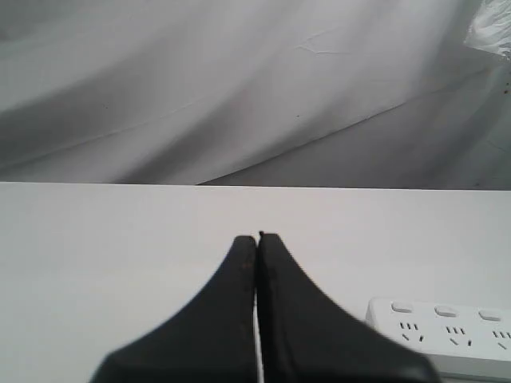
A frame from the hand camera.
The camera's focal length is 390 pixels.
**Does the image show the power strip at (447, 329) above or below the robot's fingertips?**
The power strip at (447, 329) appears below the robot's fingertips in the image.

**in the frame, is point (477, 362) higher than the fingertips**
No.

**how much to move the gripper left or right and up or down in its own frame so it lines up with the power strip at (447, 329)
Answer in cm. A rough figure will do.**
Shift 17 cm right and 19 cm down.

